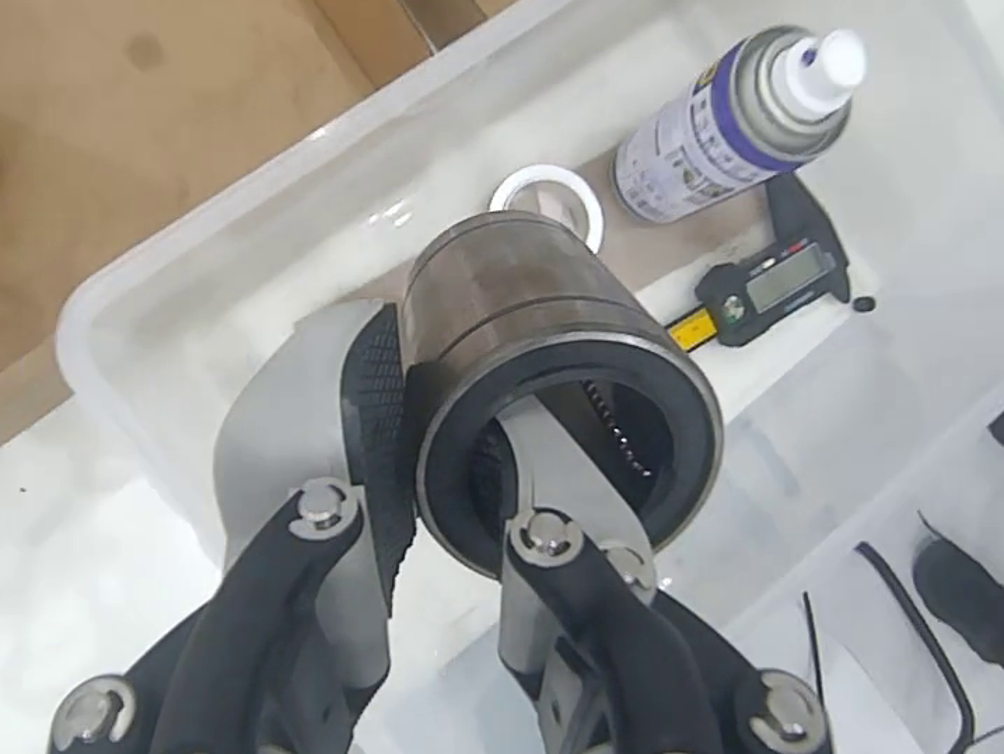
If the robot picked up the steel cylindrical bearing at column 532, row 304, it would carry it to the blue spray can at column 740, row 135 by moving it to the right in the frame.
The way the digital caliper at column 770, row 282 must go, vertically in the frame, to land at the blue spray can at column 740, row 135 is up.
Carrying the steel cylindrical bearing at column 532, row 304 to the digital caliper at column 770, row 282 means a horizontal move to the right in the frame.
